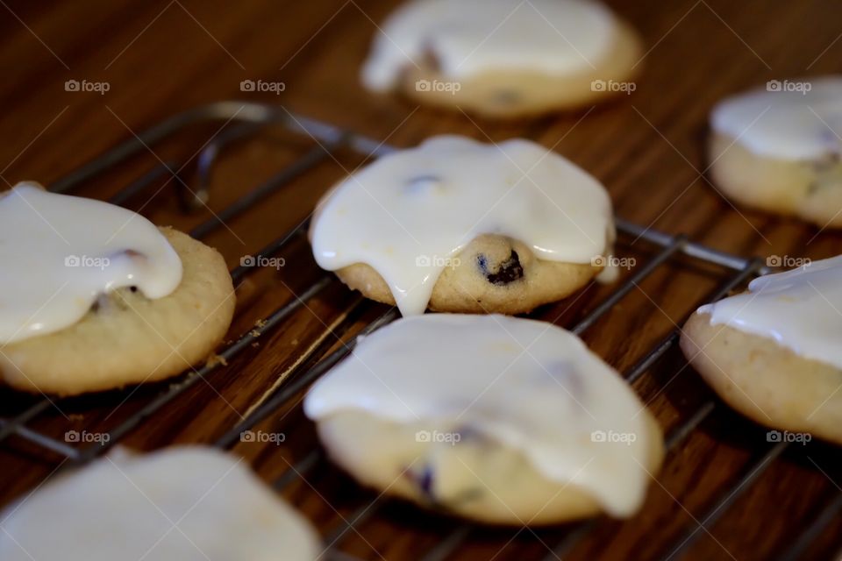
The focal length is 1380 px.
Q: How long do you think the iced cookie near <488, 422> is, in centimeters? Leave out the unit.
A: 6.0
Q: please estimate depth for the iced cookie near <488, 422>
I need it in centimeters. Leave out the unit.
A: 22.8
